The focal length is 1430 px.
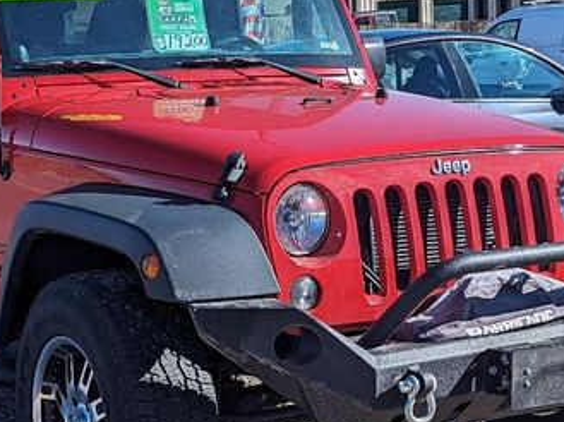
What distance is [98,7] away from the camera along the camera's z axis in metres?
5.14

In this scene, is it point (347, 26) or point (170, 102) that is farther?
point (347, 26)

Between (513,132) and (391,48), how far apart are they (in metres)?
5.57

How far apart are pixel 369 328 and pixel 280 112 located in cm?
92

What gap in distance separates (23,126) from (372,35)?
180 centimetres

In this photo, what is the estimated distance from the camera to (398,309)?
12.7 ft

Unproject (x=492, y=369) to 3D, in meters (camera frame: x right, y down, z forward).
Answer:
(0.58, 0.43, 3.95)

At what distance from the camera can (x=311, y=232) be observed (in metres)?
4.08

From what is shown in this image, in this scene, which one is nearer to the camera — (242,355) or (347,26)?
(242,355)

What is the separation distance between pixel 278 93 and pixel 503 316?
54.6 inches

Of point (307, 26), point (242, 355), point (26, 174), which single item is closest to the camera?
point (242, 355)

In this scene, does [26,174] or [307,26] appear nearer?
[26,174]

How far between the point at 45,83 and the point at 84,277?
97 cm

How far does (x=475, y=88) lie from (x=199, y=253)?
21.4 ft

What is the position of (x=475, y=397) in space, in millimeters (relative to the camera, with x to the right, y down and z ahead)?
(531, 511, 3958)

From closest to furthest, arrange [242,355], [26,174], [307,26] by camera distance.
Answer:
[242,355]
[26,174]
[307,26]

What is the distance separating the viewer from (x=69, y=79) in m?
4.94

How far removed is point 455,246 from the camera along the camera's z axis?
4.24 m

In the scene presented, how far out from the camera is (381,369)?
12.3 feet

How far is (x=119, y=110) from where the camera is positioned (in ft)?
15.3

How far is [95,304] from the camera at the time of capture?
4.10m

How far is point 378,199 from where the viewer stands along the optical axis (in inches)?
163

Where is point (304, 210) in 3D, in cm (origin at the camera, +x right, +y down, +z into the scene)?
(6, 0, 406)
